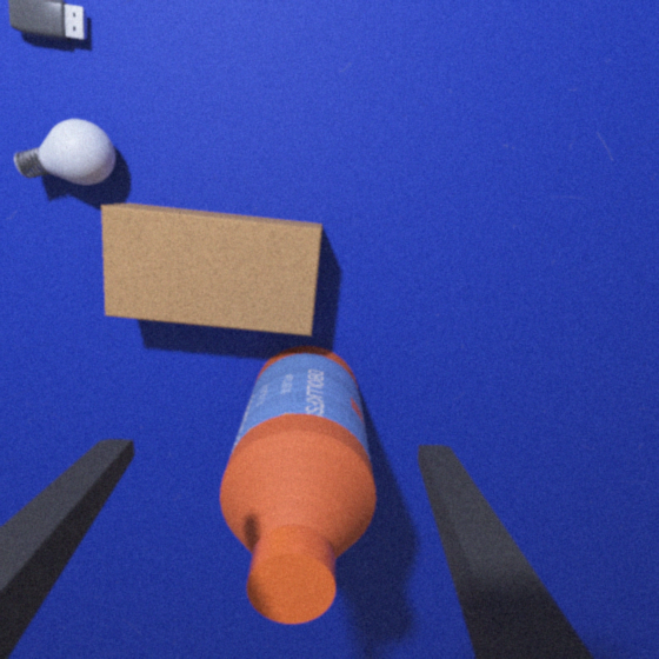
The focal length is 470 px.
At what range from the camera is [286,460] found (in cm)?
18.6

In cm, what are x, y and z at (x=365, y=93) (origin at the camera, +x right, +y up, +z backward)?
(1.9, 12.8, -25.5)

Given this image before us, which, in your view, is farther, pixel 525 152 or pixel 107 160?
pixel 525 152

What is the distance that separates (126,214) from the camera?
0.236 m

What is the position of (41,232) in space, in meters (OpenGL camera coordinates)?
(-0.168, 0.057, -0.274)

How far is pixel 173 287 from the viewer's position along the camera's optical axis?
247mm

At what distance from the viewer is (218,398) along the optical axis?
0.306 metres

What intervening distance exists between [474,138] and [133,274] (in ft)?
0.656

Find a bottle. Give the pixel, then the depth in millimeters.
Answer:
(299, 481), 180 millimeters

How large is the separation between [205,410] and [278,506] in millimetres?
148

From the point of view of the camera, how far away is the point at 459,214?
27.4 cm

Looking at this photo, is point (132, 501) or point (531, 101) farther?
point (132, 501)

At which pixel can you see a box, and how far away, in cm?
(210, 268), 24.4 cm

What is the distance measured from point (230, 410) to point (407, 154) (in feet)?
0.630

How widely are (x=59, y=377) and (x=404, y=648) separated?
329 mm

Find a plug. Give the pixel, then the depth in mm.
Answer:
(48, 19), 234 mm

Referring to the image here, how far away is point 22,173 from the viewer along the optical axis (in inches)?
9.65

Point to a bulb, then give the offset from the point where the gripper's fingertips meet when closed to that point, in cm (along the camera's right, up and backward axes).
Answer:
(71, 154), offset (-11.6, 11.5, -12.2)

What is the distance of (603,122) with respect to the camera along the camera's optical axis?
10.26 inches

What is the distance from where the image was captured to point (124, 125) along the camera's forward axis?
25.8 cm

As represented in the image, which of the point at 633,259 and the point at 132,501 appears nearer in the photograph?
the point at 633,259
